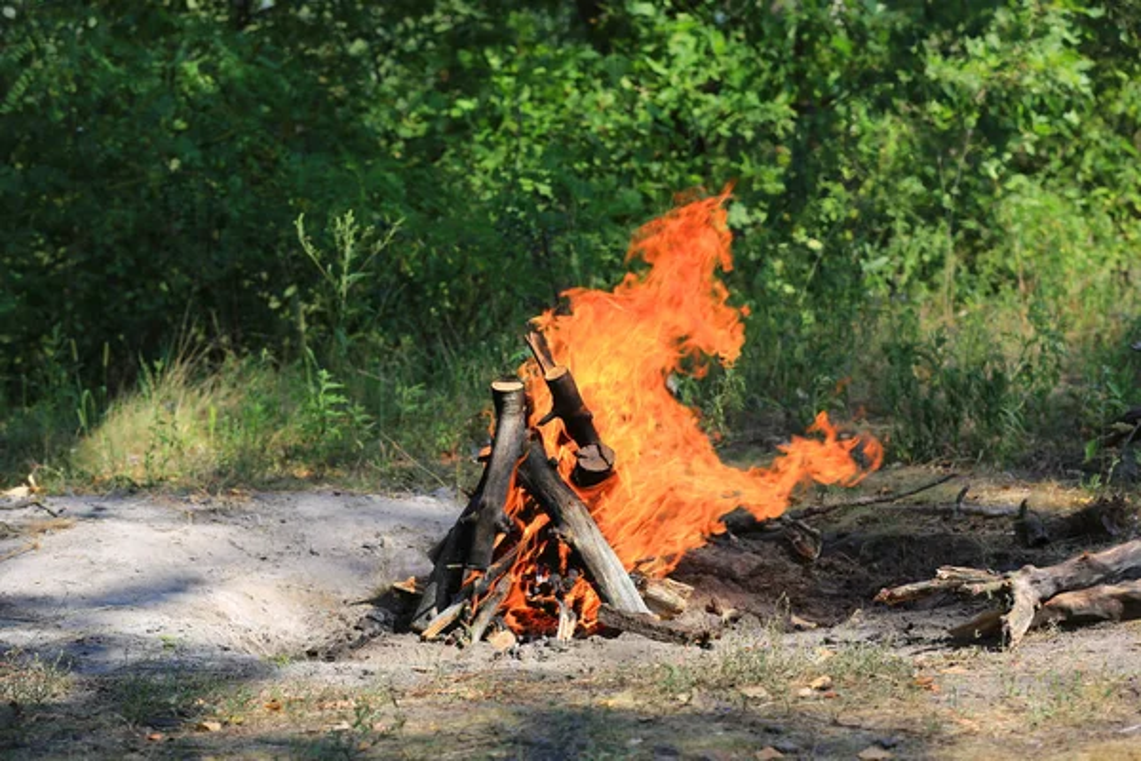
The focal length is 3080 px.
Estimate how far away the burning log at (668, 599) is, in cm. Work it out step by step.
Edge pixels: (635, 581), (691, 599)
Real size ~ 22.8 cm
Size in the image = sqrt((691 - 635)**2 + (599 - 581)**2) = 59 px
Distance = focal length * real size / size in the image = 3080 * 22.8 / 59 = 1190.2 cm
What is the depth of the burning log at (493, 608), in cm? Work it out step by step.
Edge pixels: (512, 574), (469, 642)
Real size ~ 29.8 cm
Size in the image = sqrt((512 - 469)**2 + (642 - 574)**2) = 80 px
Distance = focal length * real size / size in the image = 3080 * 29.8 / 80 = 1147.3 cm
